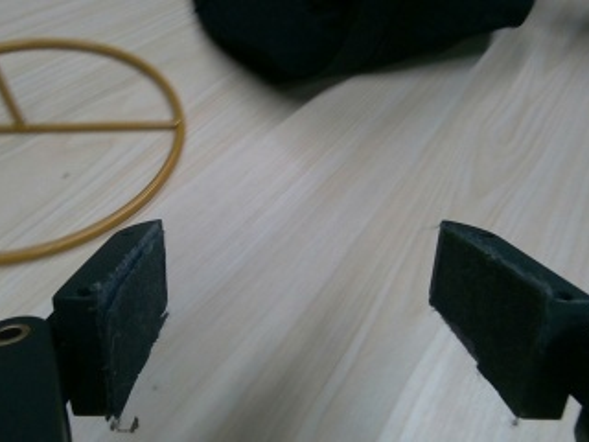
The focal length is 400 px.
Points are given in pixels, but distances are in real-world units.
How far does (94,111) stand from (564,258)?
0.251 metres

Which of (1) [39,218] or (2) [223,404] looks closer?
(2) [223,404]

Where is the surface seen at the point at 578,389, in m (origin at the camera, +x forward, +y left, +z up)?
(0.072, -0.048, -0.029)

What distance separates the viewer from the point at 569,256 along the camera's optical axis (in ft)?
0.664

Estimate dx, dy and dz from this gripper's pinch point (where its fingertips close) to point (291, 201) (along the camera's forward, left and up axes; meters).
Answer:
(0.082, 0.003, 0.016)

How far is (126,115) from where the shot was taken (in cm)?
21.0

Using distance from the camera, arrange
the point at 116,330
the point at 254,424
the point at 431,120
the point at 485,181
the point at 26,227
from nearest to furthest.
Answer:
1. the point at 116,330
2. the point at 254,424
3. the point at 26,227
4. the point at 485,181
5. the point at 431,120

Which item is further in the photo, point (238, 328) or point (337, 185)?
point (337, 185)

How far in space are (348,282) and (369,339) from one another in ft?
0.083

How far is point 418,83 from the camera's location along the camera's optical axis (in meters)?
0.272

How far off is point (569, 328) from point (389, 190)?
144mm

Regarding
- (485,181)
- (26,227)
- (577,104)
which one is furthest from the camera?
(577,104)

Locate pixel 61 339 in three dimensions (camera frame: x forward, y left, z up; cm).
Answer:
(6.3, 3.9, -2.0)

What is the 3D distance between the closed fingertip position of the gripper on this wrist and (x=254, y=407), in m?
0.066

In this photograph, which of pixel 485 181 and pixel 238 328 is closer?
pixel 238 328

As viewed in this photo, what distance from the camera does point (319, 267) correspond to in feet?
0.577

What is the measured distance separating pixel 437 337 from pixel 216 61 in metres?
0.204

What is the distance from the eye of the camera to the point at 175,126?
20.9 centimetres

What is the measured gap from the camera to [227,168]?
0.658ft

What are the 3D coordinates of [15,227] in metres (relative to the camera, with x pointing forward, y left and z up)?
(0.162, 0.121, -0.003)

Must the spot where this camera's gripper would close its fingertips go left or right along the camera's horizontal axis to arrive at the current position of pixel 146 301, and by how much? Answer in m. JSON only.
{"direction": "left", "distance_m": 0.033}

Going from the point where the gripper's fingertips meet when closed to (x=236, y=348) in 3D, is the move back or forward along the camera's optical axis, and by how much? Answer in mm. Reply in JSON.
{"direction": "forward", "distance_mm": 36}

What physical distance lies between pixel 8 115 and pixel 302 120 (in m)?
0.160

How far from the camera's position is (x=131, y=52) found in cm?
24.4

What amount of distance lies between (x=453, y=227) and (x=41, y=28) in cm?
28.1

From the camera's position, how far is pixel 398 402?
0.484ft

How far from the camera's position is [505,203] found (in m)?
0.217
